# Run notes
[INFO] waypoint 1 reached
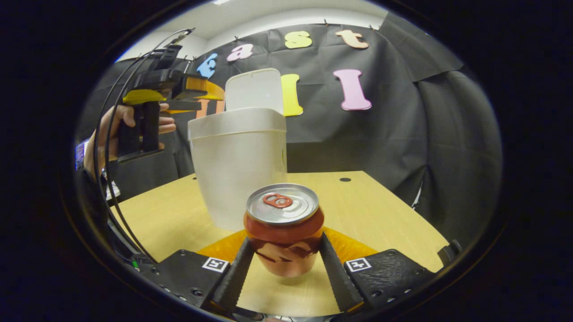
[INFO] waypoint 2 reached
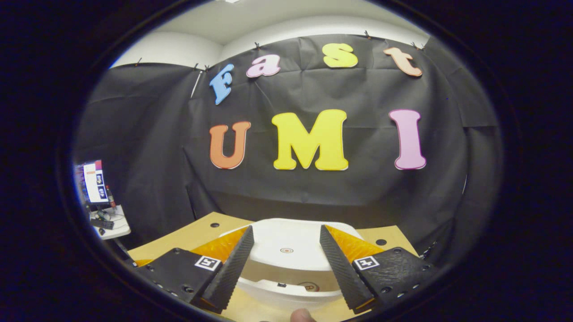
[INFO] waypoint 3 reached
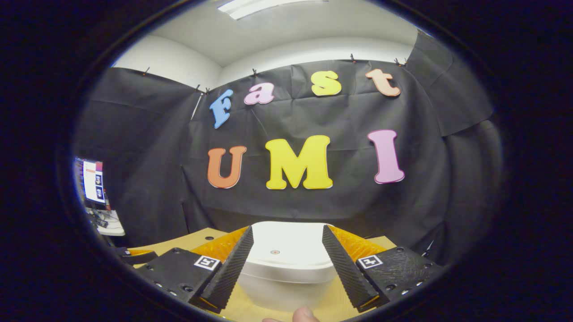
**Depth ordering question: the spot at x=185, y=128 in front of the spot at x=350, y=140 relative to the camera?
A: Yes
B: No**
B

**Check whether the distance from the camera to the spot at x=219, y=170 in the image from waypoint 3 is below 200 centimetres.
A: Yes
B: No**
A

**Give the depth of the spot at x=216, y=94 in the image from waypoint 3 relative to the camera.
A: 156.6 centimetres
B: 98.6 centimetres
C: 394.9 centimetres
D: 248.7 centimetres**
B

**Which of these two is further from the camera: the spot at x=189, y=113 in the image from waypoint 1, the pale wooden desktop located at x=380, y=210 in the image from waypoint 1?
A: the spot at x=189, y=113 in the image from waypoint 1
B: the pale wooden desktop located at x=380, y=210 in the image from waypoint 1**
A

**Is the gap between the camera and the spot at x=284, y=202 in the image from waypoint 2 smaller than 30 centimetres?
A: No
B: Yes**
A

